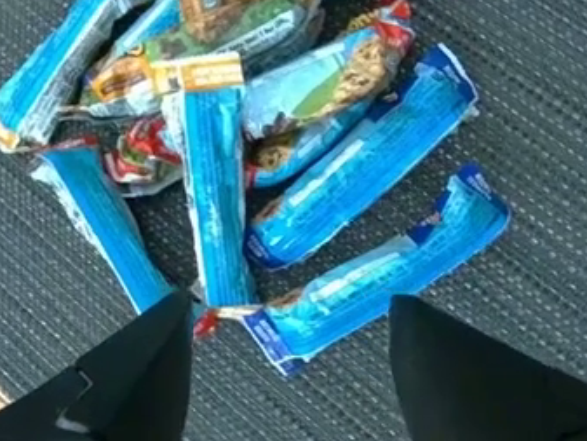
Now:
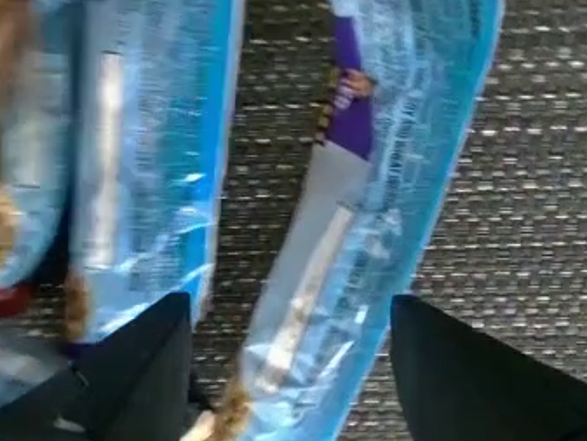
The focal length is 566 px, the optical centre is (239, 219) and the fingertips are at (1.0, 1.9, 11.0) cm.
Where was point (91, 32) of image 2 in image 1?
[359, 128]
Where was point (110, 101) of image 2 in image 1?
[347, 153]
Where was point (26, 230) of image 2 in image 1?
[282, 169]
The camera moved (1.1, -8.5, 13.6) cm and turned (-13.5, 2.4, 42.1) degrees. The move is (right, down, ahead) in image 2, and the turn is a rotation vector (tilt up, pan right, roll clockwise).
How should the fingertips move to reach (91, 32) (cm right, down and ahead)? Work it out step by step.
In image 1: (359, 128)
Lens distortion: small
With the camera's turn undone = (359, 128) rotated by (13.5, -2.4, -42.1) degrees = (197, -59)
Disparity in x = 197 - 91 = 106 px
Pixels from centre = 197 - 239 = -42 px
Depth = (focal length * move right - pixels from centre * move ahead) / disparity = (566 * 1.1 - (-42) * 13.6) / 106 = (622.6 - (-571.2)) / 106 = 1193.8 / 106 = 11.3 cm
Right of the camera = (x - centre x) * depth / focal length = (91 - 239) * 11.3 / 566 = -3.0 cm
Down from the camera = (y - centre y) * depth / focal length = (32 - 219) * 11.3 / 566 = -3.7 cm
From the fingertips = (right, down, depth) - fingertips = (-3.0, -3.7, 11.3) - (1.0, 1.9, 11.0) = (-4.0, -5.6, 0.3) cm
Between the fingers? no
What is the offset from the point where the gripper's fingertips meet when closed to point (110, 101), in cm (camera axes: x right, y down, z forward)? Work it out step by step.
In image 1: (347, 153)
Lens distortion: small
With the camera's turn undone = (347, 153) rotated by (13.5, -2.4, -42.1) degrees = (206, -28)
Disparity in y = -28 - 101 = -129 px
Pixels from centre = -28 - 219 = -247 px
Depth = (focal length * move down - pixels from centre * move ahead) / disparity = (566 * (-8.5) - (-247) * 13.6) / (-129) = (-4811 - (-3359.2)) / (-129) = -1451.8 / (-129) = 11.3 cm
Right of the camera = (x - centre x) * depth / focal length = (110 - 239) * 11.3 / 566 = -2.6 cm
Down from the camera = (y - centre y) * depth / focal length = (101 - 219) * 11.3 / 566 = -2.4 cm
From the fingertips = (right, down, depth) - fingertips = (-2.6, -2.4, 11.3) - (1.0, 1.9, 11.0) = (-3.6, -4.3, 0.3) cm
Between the fingers? no
